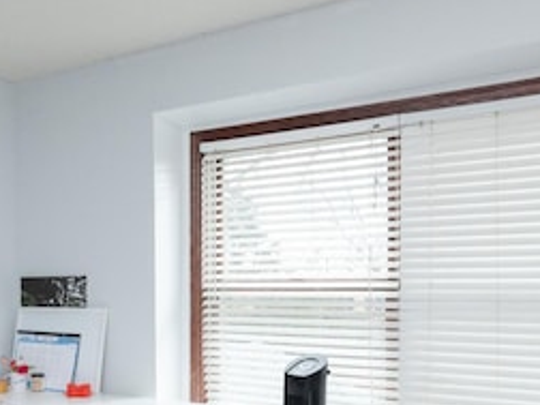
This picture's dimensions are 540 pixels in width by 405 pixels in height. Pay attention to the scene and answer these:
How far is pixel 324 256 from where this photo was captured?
3.26 meters

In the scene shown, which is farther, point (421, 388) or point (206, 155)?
point (206, 155)

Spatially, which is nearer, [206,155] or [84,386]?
[84,386]

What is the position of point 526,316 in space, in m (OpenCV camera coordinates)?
(1.02, 0.49, 2.91)

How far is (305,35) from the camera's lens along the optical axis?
306cm

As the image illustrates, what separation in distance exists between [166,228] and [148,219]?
138 millimetres

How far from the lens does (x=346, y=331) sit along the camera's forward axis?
125 inches

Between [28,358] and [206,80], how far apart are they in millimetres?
1774

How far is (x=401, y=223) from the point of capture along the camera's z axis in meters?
3.14

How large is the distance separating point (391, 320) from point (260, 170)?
1.00m

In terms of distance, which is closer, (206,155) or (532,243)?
(532,243)

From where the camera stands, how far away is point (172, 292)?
3375 mm

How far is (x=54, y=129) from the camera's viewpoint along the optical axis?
11.6 feet

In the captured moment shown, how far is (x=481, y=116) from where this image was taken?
3.10 metres

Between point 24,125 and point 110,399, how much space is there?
1.70 m

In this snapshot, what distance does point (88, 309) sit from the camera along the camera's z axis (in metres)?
3.30

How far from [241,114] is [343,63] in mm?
658

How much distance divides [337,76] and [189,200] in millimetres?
1042

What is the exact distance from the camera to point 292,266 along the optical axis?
3.31 meters

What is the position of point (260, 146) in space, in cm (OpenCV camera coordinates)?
(-8, -28, 346)

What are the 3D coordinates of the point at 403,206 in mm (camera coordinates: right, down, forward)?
(575, 40, 3148)
